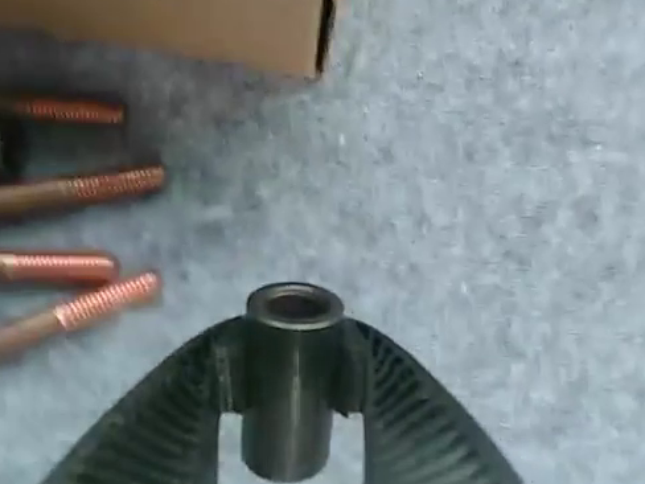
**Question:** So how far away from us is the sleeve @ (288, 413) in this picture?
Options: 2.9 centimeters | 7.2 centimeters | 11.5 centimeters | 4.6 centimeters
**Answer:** 11.5 centimeters

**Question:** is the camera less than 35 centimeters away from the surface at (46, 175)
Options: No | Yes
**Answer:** Yes

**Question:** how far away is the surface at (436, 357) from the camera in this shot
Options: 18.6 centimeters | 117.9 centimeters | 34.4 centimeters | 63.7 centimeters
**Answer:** 18.6 centimeters

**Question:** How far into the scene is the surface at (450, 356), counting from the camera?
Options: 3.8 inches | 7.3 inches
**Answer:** 7.3 inches

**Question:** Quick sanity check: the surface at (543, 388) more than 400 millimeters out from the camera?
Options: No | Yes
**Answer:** No

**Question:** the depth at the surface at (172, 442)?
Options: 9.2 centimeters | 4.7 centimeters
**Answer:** 9.2 centimeters

